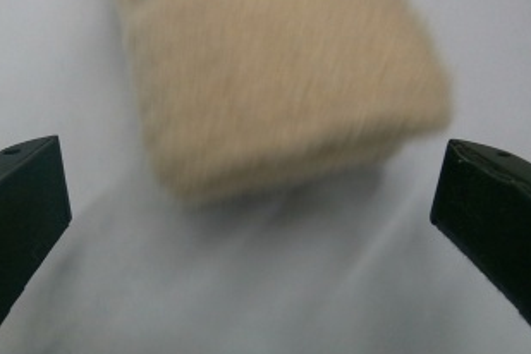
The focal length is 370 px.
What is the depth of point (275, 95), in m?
0.08
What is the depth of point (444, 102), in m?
0.09
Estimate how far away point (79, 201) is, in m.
0.11
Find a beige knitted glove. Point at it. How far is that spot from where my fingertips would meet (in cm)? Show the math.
Where the fingertips would meet: at (243, 143), depth ~ 10.8 cm
Beige knitted glove: at (291, 79), depth ~ 8.5 cm
Ahead = object depth - fingertip depth = 8.5 - 10.8 = -2.3 cm
Right of the fingertips ~ 1.0 cm
Down from the fingertips ~ -1.4 cm
Straight-line distance = sqrt(ahead**2 + right**2 + down**2) = sqrt((-2.3)**2 + 1.0**2 + (-1.4)**2) = 2.9 cm
